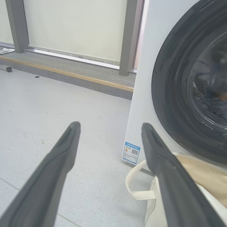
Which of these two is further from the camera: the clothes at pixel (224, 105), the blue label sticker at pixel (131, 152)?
The blue label sticker.
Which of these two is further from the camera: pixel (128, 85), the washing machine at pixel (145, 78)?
Pixel (128, 85).
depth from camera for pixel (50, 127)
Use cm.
About 79.8 cm.
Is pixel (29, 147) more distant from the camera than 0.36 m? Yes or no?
Yes.
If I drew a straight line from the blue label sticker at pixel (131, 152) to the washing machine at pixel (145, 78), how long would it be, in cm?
About 30.9 cm.
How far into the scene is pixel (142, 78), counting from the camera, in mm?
About 452 mm.
